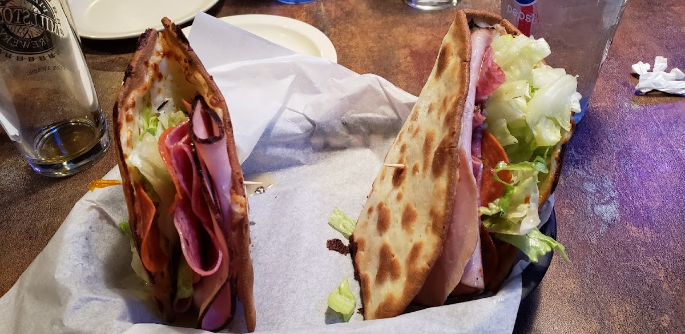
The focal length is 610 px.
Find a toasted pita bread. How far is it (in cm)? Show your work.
Position in the image: (415, 188)
Edge pixels: (374, 317), (465, 17)
Size in the image = √((465 − 374)² + (317 − 17)²) = 313 px
Actual size ≈ 18.6 cm
Distance from the camera = focal length × actual size ÷ size in the image = 610 × 18.6 ÷ 313 = 36.2 cm
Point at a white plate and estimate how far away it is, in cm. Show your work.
Position in the image: (284, 34)
Edge pixels: (185, 27), (335, 48)
Size in the image = √((335 − 185)² + (48 − 27)²) = 151 px
Actual size ≈ 14.6 cm
Distance from the camera = focal length × actual size ÷ size in the image = 610 × 14.6 ÷ 151 = 59.0 cm
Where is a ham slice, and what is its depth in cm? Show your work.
Position in the image: (184, 199)
Edge pixels: (170, 128), (206, 275)
Size in the image = √((206 − 170)² + (275 − 128)²) = 151 px
Actual size ≈ 8.2 cm
Distance from the camera = focal length × actual size ÷ size in the image = 610 × 8.2 ÷ 151 = 33.1 cm
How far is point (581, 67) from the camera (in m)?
0.469
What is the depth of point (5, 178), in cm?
47.8
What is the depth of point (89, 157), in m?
0.485
